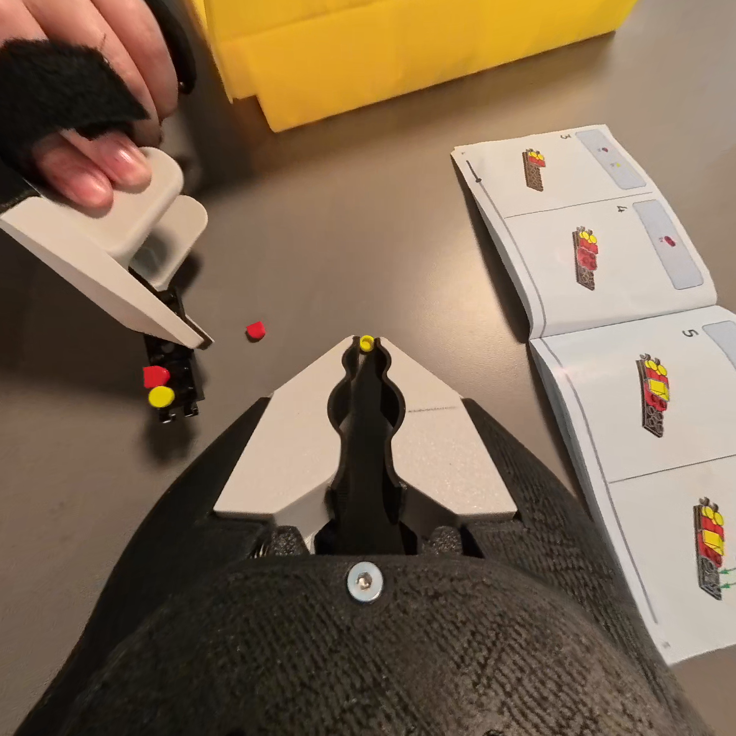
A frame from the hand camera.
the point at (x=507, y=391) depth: 150 mm
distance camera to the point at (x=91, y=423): 143 mm
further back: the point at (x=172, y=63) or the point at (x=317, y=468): the point at (x=172, y=63)
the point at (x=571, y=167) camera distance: 183 mm
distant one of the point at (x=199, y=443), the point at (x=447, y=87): the point at (x=447, y=87)
